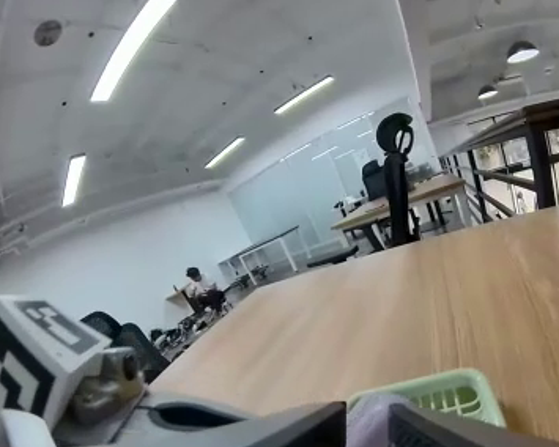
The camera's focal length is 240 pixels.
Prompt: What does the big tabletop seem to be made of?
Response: It seems to be made of wood, or something with a wood-grain finish.

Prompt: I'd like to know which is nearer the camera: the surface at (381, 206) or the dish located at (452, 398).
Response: The dish located at (452, 398).

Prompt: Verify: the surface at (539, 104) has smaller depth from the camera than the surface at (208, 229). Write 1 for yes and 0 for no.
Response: 1

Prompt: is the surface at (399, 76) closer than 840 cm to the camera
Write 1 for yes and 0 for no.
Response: 1

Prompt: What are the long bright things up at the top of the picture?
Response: Ceiling strip lights

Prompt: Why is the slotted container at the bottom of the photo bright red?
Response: It isn't red; it's pale green.

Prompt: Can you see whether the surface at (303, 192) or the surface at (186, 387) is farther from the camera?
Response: The surface at (303, 192).

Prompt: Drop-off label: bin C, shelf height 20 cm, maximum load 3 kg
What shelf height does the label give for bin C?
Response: The label gives a shelf height of 20 cm for bin C.

